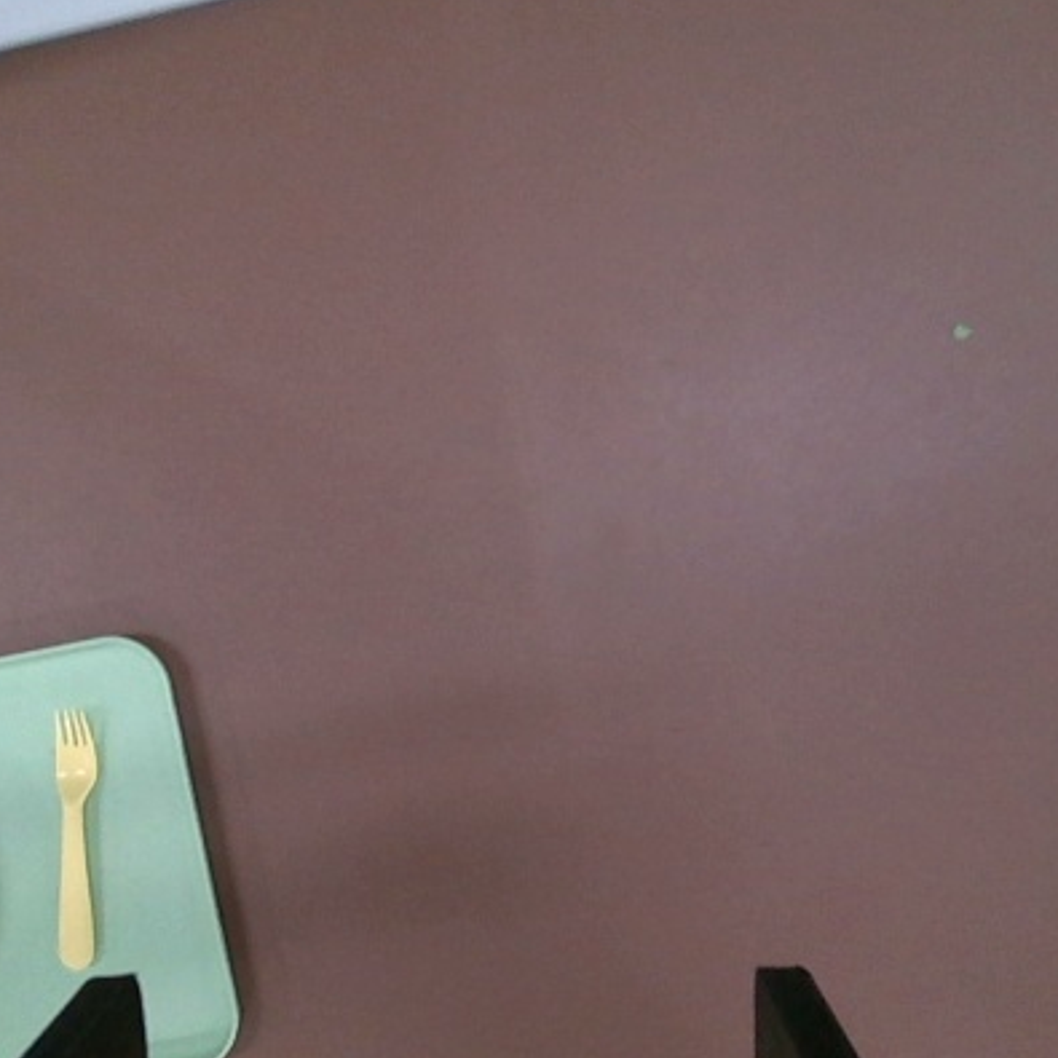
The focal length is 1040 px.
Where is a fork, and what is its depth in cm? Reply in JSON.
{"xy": [76, 753], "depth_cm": 61.6}
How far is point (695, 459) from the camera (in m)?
0.580
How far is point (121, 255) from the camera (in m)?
0.597
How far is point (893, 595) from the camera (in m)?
0.577
